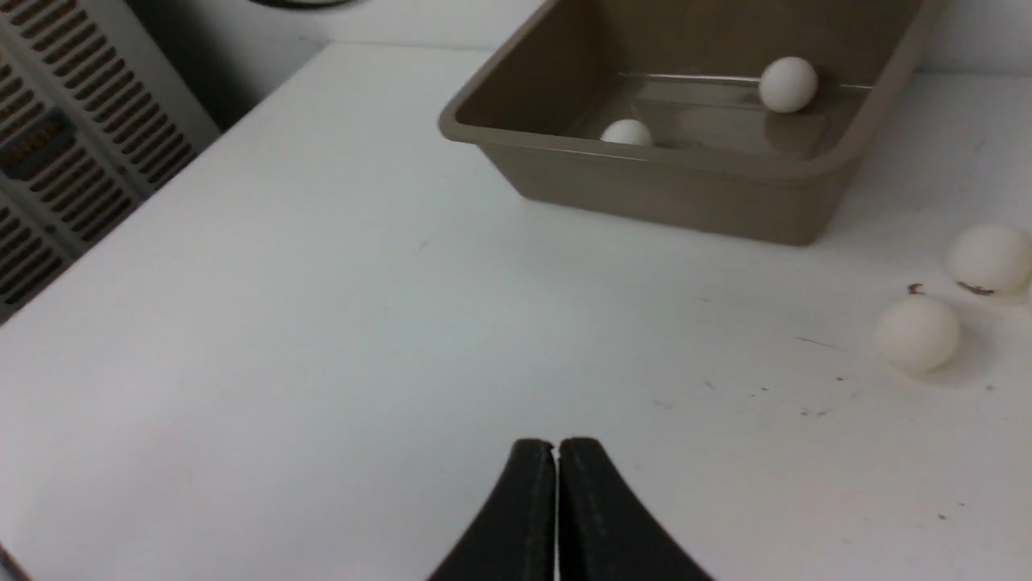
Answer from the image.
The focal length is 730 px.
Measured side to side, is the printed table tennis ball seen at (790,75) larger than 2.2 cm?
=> yes
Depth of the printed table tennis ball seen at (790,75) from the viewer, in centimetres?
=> 52.7 cm
